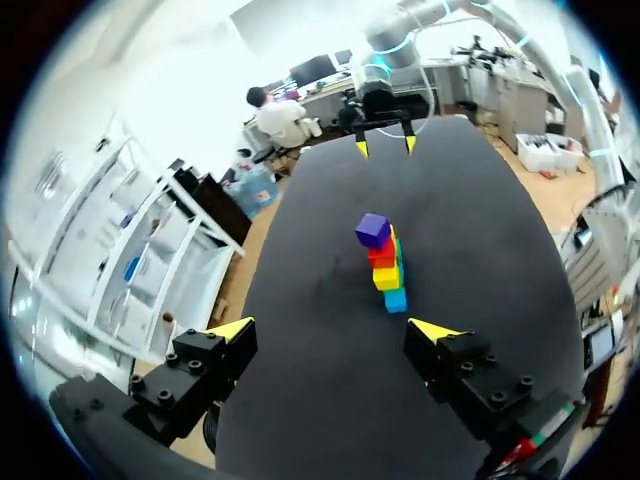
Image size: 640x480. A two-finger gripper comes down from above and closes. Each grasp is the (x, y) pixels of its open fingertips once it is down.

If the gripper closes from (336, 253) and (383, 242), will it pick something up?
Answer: No

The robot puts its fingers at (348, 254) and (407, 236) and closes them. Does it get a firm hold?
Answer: Yes

